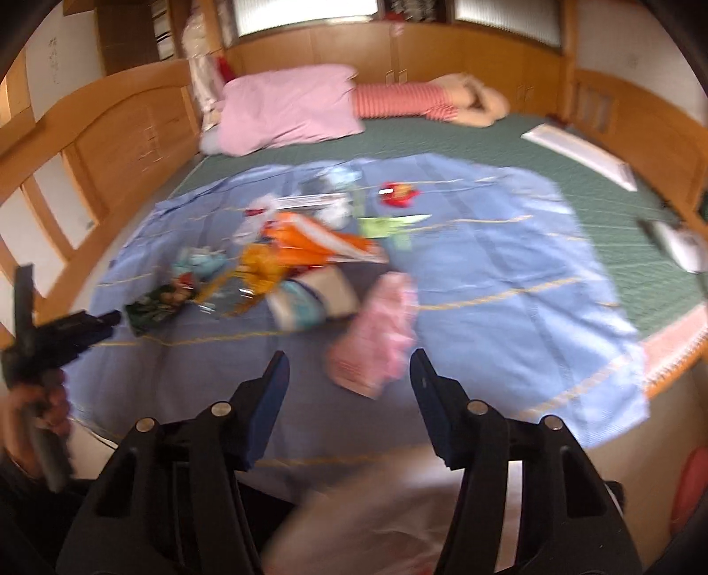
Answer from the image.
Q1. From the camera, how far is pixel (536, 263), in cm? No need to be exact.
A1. 35

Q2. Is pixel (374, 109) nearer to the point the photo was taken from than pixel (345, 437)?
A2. no

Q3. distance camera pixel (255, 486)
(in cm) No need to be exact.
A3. 21

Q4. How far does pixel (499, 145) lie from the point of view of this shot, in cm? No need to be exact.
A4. 70

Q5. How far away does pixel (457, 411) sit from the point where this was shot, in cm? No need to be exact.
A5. 7

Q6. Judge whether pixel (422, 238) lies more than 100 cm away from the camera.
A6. no

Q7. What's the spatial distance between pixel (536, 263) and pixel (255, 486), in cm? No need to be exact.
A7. 47

